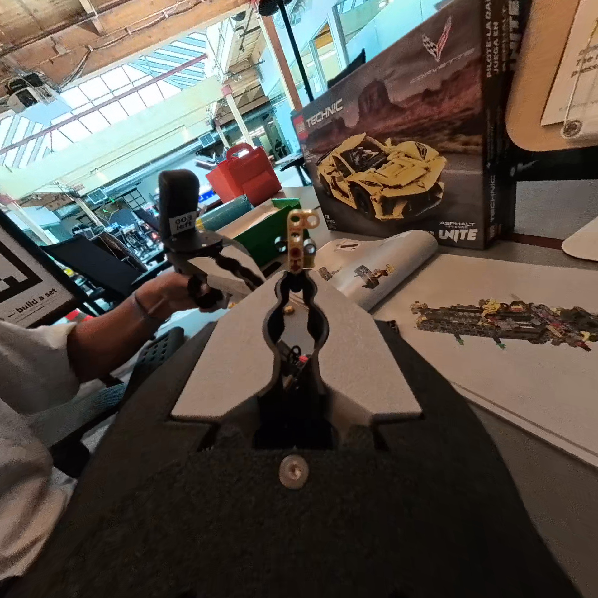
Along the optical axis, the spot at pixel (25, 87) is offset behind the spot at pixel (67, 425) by 105 inches.
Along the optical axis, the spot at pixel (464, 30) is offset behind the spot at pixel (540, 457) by 3 inches.
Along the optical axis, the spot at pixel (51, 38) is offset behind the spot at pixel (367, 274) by 115 inches.
